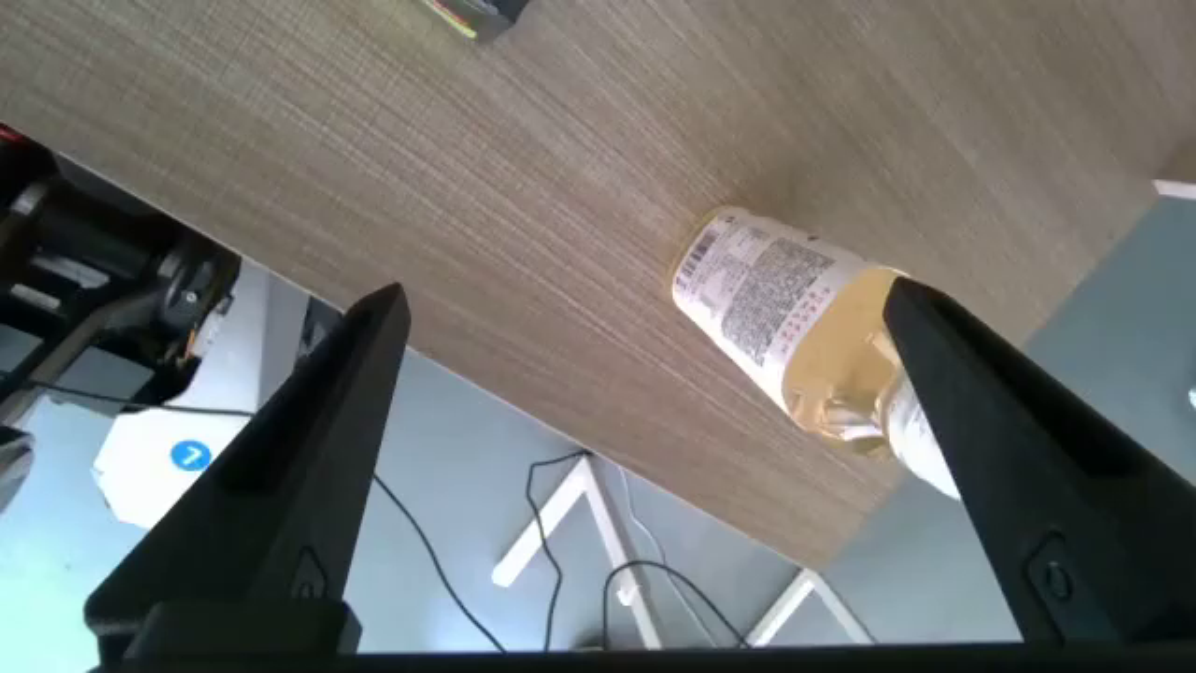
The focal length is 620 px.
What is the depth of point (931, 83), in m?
0.319
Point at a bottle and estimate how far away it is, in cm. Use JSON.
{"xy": [778, 292], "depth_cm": 23.0}
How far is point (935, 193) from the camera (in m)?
0.346
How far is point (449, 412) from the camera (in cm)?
109.7
